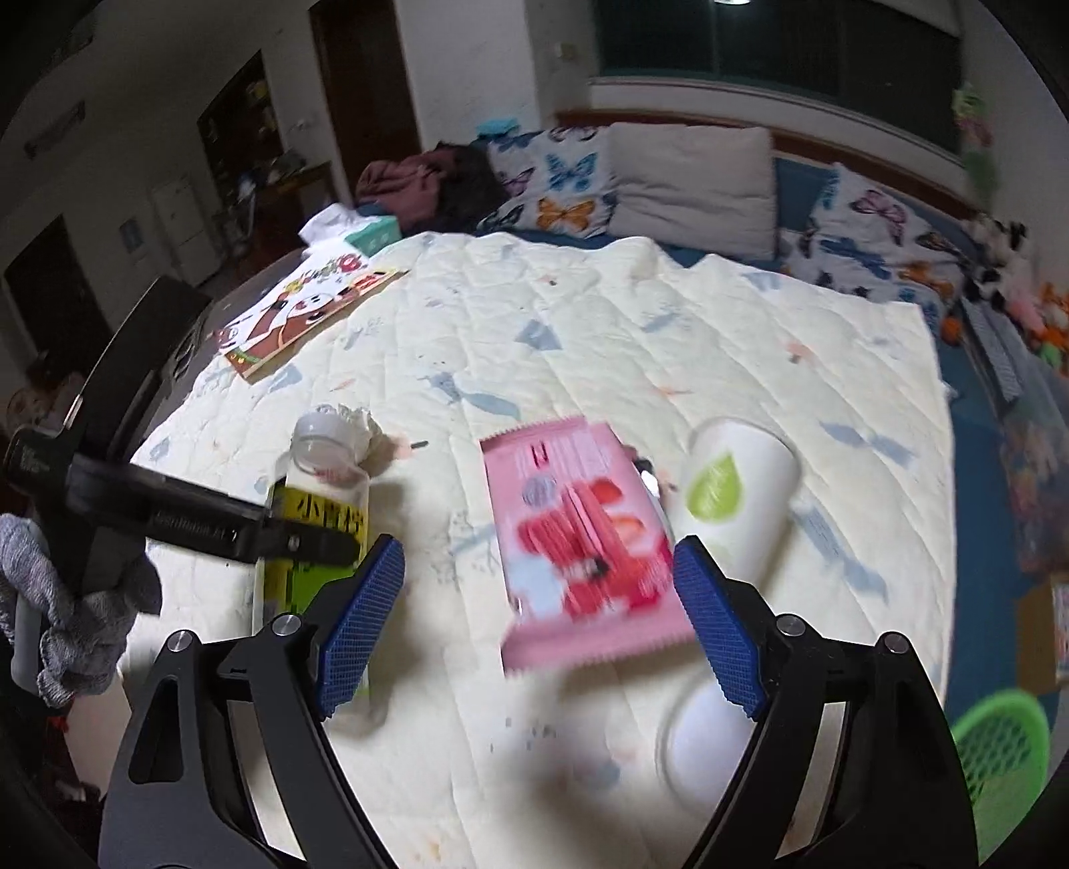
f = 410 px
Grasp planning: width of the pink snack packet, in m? 0.066
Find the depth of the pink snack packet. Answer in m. 0.158
